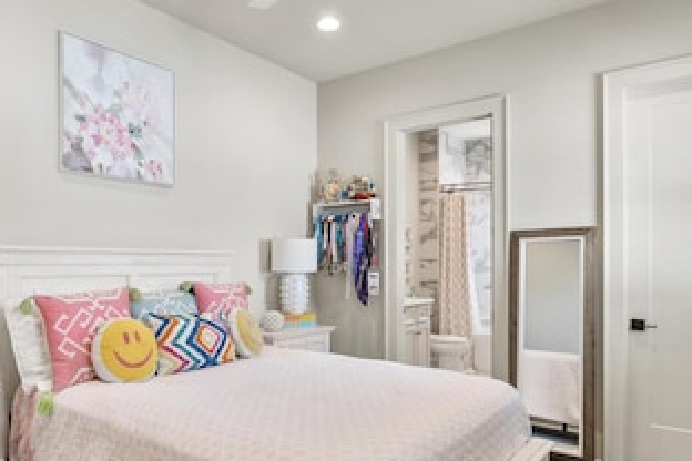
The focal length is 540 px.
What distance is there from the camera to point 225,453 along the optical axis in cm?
146

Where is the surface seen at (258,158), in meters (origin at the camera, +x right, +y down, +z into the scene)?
(-0.70, -0.51, 4.18)

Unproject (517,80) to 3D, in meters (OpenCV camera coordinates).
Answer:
(1.09, -0.94, 3.91)

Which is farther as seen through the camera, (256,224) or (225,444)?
(256,224)

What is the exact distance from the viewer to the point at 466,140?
616 centimetres

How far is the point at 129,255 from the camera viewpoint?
120 inches

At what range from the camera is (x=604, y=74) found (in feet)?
11.9

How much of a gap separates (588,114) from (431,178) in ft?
6.83

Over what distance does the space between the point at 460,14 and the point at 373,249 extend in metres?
1.68

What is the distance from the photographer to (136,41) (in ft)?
10.9

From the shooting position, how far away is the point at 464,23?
3839mm

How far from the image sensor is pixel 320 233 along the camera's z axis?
14.9ft

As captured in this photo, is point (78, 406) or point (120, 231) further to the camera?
point (120, 231)

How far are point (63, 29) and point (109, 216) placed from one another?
100cm

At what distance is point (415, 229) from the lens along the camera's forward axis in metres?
5.60

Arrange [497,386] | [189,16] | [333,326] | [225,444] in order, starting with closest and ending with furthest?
1. [225,444]
2. [497,386]
3. [189,16]
4. [333,326]

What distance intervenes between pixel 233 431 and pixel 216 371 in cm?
98

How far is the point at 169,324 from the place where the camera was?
2609mm

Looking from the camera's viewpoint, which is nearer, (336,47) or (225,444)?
(225,444)

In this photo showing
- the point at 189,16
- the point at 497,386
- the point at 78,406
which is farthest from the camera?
the point at 189,16

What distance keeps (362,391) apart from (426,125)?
257cm

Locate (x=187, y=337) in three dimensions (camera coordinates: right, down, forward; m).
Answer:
(-0.81, 0.55, 2.60)

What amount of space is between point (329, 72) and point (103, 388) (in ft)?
10.7
